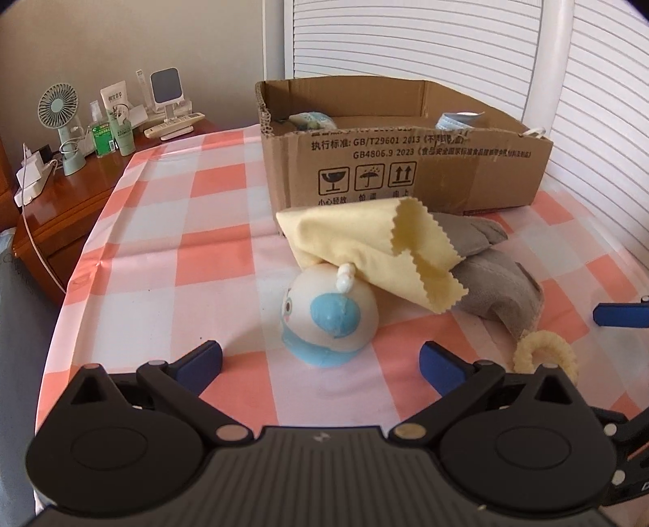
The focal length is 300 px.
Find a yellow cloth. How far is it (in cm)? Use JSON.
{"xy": [395, 244], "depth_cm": 10.3}
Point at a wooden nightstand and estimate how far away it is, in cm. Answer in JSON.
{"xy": [66, 213], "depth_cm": 36.1}
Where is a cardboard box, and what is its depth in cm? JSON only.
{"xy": [386, 148], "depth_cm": 17.8}
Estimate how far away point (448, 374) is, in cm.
10.6
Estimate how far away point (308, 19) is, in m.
0.64
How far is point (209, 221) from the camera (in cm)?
23.2
